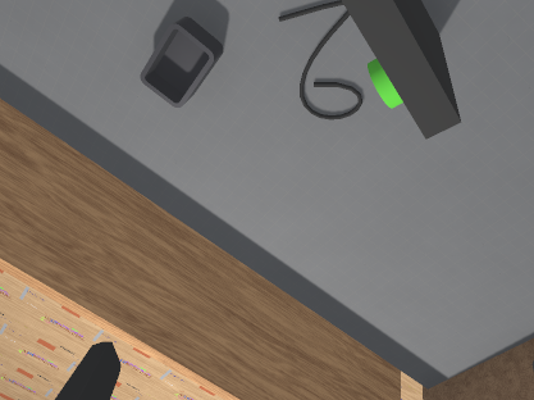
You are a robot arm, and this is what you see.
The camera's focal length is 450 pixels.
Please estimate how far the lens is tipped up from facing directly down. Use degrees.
38
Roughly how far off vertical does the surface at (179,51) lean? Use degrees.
90
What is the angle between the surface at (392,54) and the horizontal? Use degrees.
0
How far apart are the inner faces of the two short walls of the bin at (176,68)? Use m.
0.07
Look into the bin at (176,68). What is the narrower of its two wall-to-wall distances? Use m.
0.05
